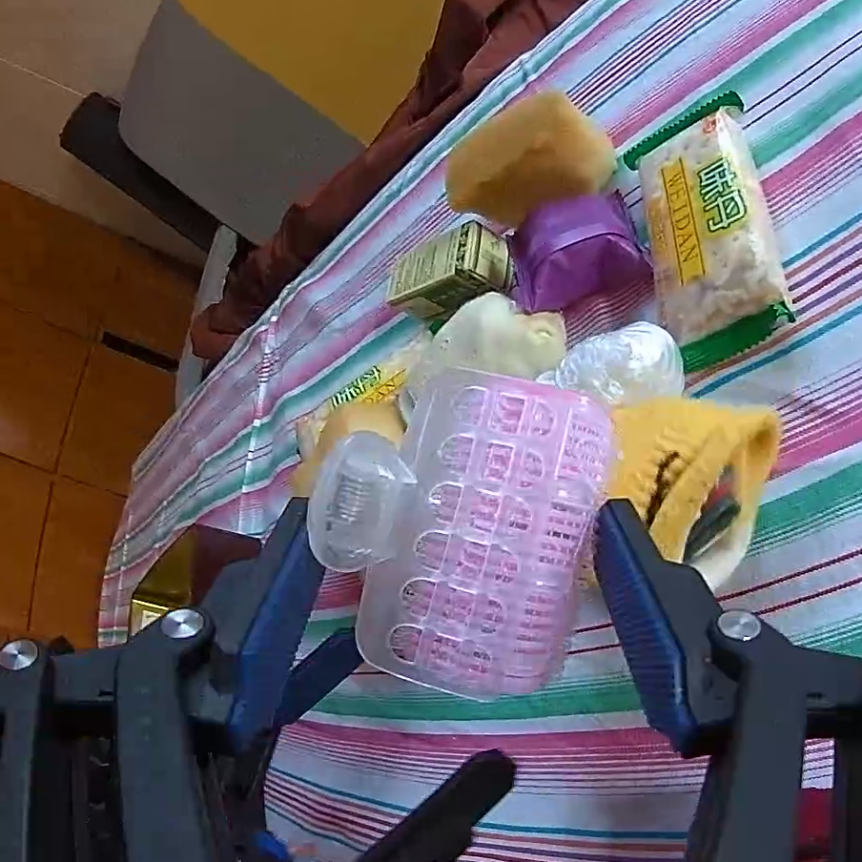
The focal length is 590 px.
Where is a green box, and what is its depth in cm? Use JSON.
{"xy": [452, 271], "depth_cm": 29.3}
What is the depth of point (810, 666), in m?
0.065
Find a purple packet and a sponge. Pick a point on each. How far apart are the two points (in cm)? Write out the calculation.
Purple packet: at (573, 250), depth: about 22.7 cm
Sponge: at (527, 157), depth: about 24.5 cm
Gap in the image plane: about 4.7 cm
Depth gap = 24.5 - 22.7 = 1.8 cm
Straight-line distance = sqrt(gap in the image plane^2 + depth gap^2) = sqrt(4.7^2 + 1.8^2) = 5.0 cm
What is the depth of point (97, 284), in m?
1.411
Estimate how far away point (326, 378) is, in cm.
42.2
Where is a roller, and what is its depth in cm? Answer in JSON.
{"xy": [489, 535], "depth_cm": 10.7}
